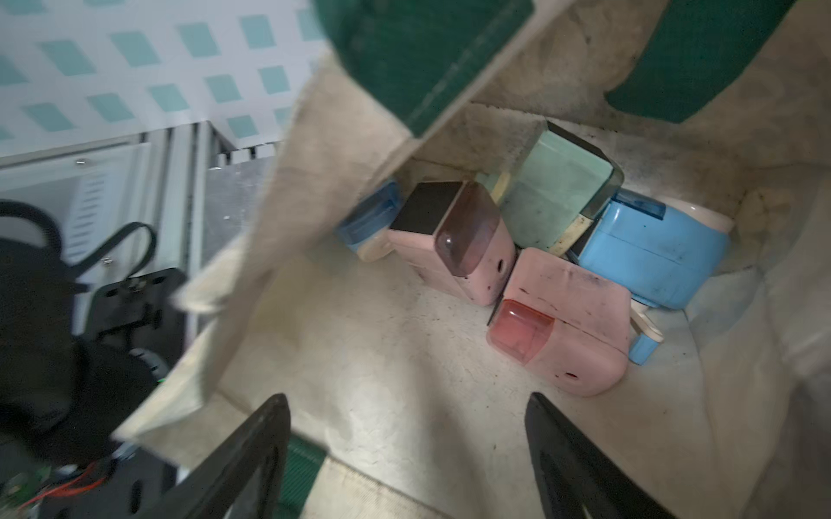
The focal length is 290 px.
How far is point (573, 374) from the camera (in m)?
0.188
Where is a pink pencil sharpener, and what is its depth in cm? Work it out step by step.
Position in the image: (561, 318)
Edge pixels: (544, 378), (590, 271)
Apparent size = sqrt((590 - 544)^2 + (378 - 271)^2) = 116 px
Real size ≈ 7.5 cm
Depth = focal length * real size / apparent size = 290 * 7.5 / 116 = 18.8 cm
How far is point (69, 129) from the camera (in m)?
0.337
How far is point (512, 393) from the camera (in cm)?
21.4
